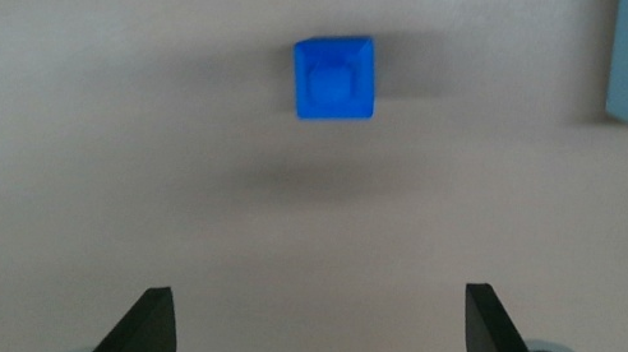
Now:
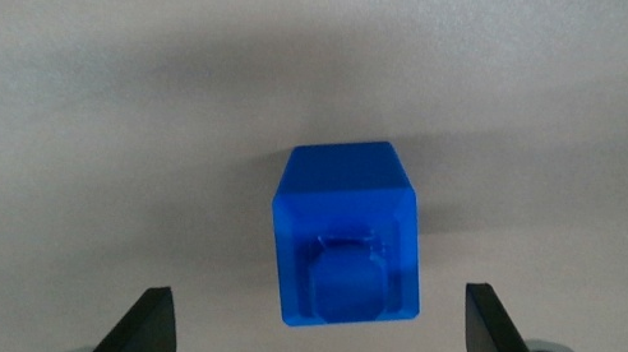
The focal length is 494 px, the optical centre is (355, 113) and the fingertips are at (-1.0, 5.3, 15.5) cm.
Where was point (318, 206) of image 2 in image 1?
[316, 46]
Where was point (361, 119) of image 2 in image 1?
[352, 15]
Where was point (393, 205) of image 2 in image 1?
[359, 48]
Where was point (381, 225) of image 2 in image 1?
[352, 58]
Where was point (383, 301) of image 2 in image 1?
[352, 100]
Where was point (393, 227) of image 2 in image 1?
[358, 61]
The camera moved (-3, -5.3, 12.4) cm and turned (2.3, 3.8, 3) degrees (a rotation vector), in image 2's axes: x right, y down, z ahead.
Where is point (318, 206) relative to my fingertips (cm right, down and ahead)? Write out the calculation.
In image 1: (316, 46)
Lens distortion: small
Without the rotation = (316, 46) rotated by (-2.3, -3.8, -3) degrees = (280, 69)
Parallax in y = 69 - 206 = -137 px
Pixels from centre = 69 - 113 = -44 px
Depth = (focal length * move down - pixels from centre * move ahead) / parallax = (494 * (-5.3) - (-44) * 12.4) / (-137) = (-2618.2 - (-545.6)) / (-137) = -2072.6 / (-137) = 15.1 cm
Right of the camera = (x - centre x) * depth / focal length = (318 - 355) * 15.1 / 494 = -1.1 cm
Down from the camera = (y - centre y) * depth / focal length = (206 - 113) * 15.1 / 494 = 2.8 cm
Offset = (right, down, depth) - fingertips = (-1.1, 2.8, 15.1) - (-1.0, 5.3, 15.5) = (-0.1, -2.5, -0.4) cm
If I closed now, would that point be between the fingertips? no
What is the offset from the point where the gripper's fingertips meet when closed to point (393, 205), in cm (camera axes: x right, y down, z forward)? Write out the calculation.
In image 1: (359, 48)
Lens distortion: small
Without the rotation = (359, 48) rotated by (-2.3, -3.8, -3) degrees = (323, 69)
Parallax in y = 69 - 205 = -136 px
Pixels from centre = 69 - 113 = -44 px
Depth = (focal length * move down - pixels from centre * move ahead) / parallax = (494 * (-5.3) - (-44) * 12.4) / (-136) = (-2618.2 - (-545.6)) / (-136) = -2072.6 / (-136) = 15.2 cm
Right of the camera = (x - centre x) * depth / focal length = (393 - 355) * 15.2 / 494 = 1.2 cm
Down from the camera = (y - centre y) * depth / focal length = (205 - 113) * 15.2 / 494 = 2.8 cm
Offset = (right, down, depth) - fingertips = (1.2, 2.8, 15.2) - (-1.0, 5.3, 15.5) = (2.2, -2.5, -0.3) cm
If I closed now, would that point be between the fingertips? no
